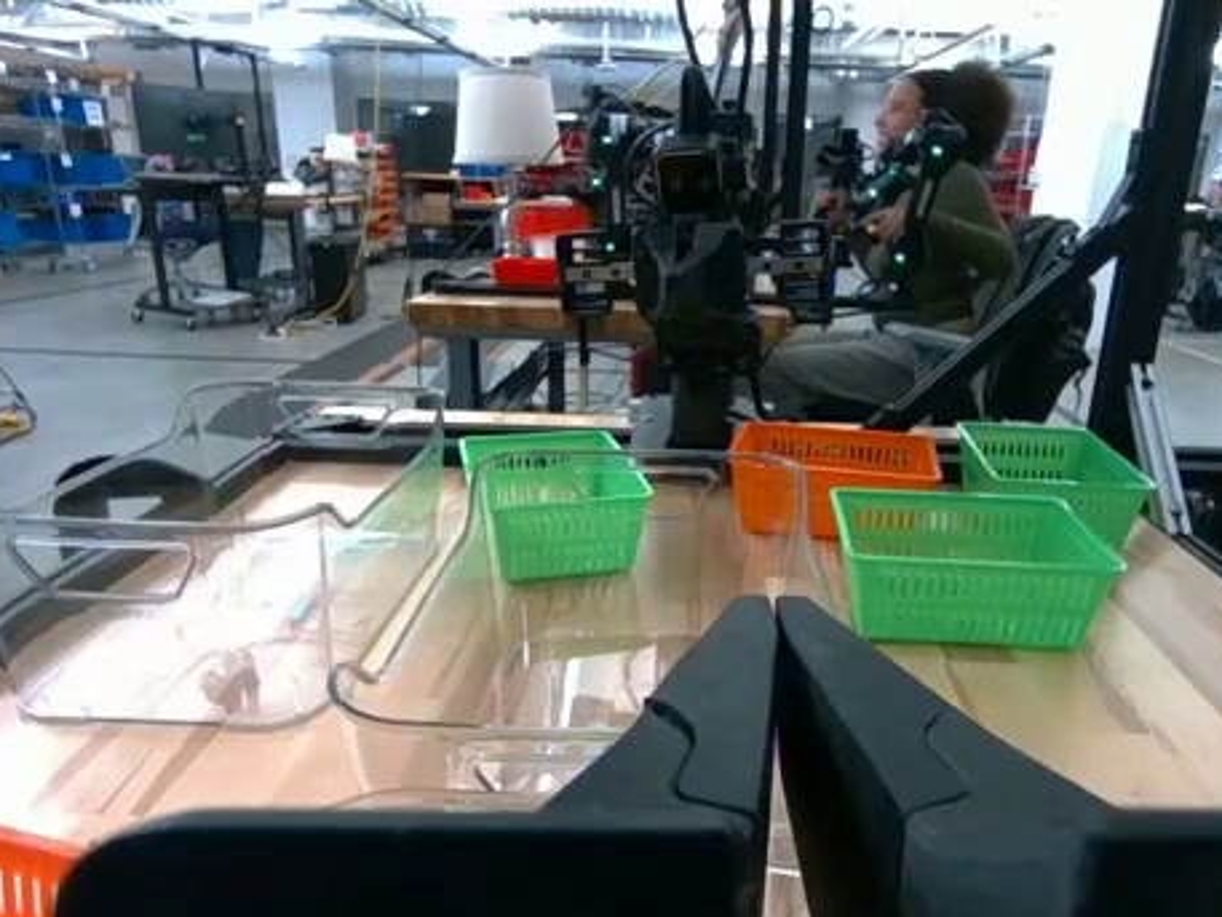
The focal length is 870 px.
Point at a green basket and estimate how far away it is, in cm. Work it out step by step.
Pixel: (982, 570)
Endpoints: (845, 563), (1115, 577)
Apparent size = sqrt((1115 - 845)^2 + (577 - 563)^2) = 270 px
Real size: about 14.7 cm
Depth = focal length * real size / apparent size = 870 * 14.7 / 270 = 47.4 cm
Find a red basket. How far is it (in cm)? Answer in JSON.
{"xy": [865, 450], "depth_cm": 70.7}
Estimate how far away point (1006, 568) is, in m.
0.482
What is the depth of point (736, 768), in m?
0.064
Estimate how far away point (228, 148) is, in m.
4.586
